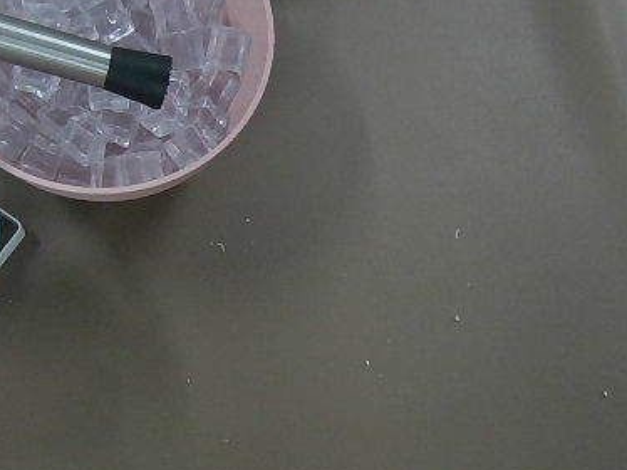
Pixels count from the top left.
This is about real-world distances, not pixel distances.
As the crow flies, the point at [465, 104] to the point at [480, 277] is 5.1 inches.
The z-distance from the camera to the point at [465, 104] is 22.9 inches.
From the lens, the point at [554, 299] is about 21.8 inches away.
